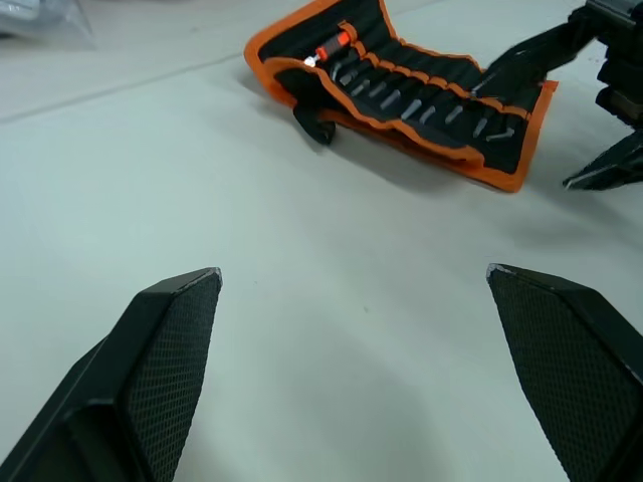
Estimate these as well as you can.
Prompt: For the log: distance between the surface at x=374, y=390 and the tweezers at pixel x=411, y=108? Answer in a sentence.
Response: Measured point to point, the surface at x=374, y=390 and the tweezers at pixel x=411, y=108 are 20.1 centimeters apart.

Prompt: Tell me whether the tweezers at pixel x=411, y=108 is closer to the camera than the surface at x=305, y=378. (Y/N)
Response: N

Prompt: Which is nearest the camera out of the surface at x=408, y=158 and the surface at x=194, y=370? Answer in a sentence.
Response: The surface at x=408, y=158 and the surface at x=194, y=370 differ in depth, and the closer of them is the surface at x=194, y=370.

Prompt: What's the depth of the surface at x=390, y=219 in this frame? Answer in a sentence.
Response: Looking through the camera, the surface at x=390, y=219 is about 20.5 centimeters away.

Prompt: Check whether the distance from the camera to the surface at x=429, y=214 exceeds 16 centimeters. (Y/N)
Response: Y

Prompt: Let me know whether the surface at x=374, y=390 is farther from the camera than 8 centimeters. (Y/N)
Response: Y

Prompt: What's the range from the camera to the surface at x=311, y=384? Tell me briefly.
Response: The depth at the surface at x=311, y=384 is 14.1 centimeters.

Prompt: Roughly how far is the surface at x=408, y=158 from the surface at x=194, y=370 in the actual scene? Answer in a sentence.
Response: The surface at x=194, y=370 lies at a distance from the surface at x=408, y=158 of about 19.6 centimeters.

